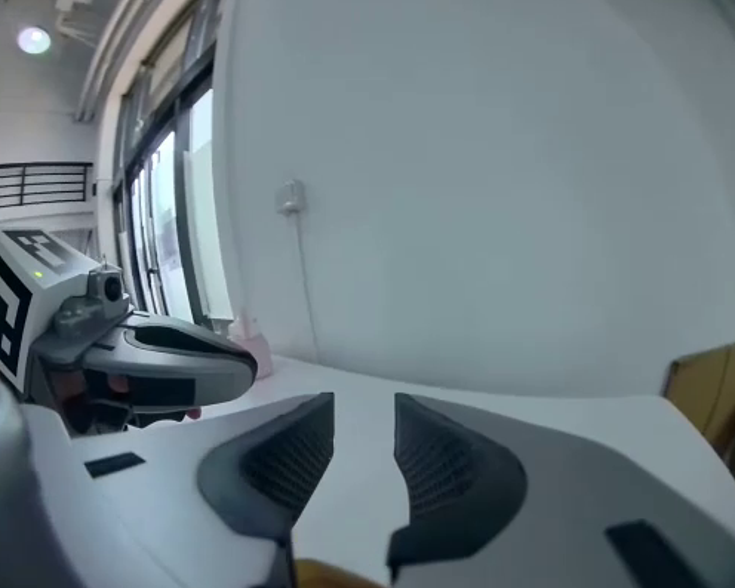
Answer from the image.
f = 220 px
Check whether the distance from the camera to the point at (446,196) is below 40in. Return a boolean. True
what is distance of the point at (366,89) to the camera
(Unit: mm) 464mm.
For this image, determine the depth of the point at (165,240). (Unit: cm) 156.5cm.
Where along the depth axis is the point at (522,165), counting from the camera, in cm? 38.9cm.
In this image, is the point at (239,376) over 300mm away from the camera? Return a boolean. False
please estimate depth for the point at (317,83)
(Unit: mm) 502mm.
